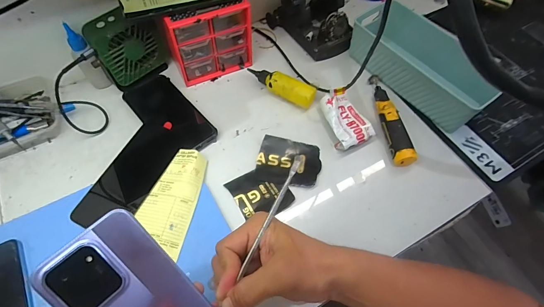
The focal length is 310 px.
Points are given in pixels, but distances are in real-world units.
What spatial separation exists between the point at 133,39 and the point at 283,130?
26.7 cm

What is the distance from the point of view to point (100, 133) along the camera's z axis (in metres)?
0.474

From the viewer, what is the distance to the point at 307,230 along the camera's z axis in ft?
1.359

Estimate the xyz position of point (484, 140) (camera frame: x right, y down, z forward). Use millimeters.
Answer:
(331, -20, 483)

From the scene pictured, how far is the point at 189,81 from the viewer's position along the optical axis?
528 mm

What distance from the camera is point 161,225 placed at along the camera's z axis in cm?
38.7

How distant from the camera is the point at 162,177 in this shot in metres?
0.425

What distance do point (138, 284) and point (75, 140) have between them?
317 mm

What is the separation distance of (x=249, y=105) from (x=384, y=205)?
0.257m

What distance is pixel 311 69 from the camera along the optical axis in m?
0.560

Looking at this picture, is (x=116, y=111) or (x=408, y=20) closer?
(x=116, y=111)

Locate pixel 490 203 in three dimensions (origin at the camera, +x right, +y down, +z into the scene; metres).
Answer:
(0.916, 0.207, 1.297)

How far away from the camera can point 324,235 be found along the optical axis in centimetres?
41.2

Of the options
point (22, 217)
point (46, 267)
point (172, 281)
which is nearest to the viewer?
point (46, 267)

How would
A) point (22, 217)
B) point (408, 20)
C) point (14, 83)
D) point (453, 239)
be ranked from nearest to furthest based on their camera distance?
point (22, 217) → point (14, 83) → point (408, 20) → point (453, 239)

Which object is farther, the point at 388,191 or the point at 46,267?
the point at 388,191

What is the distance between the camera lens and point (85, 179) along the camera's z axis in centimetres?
43.8

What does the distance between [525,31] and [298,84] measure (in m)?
0.538

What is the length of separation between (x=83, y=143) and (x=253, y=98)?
0.268m

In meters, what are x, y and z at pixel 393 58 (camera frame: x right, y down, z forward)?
(0.194, -0.151, 0.494)

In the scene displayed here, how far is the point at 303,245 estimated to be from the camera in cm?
28.1

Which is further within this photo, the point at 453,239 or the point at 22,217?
the point at 453,239

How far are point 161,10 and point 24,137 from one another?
0.263 meters
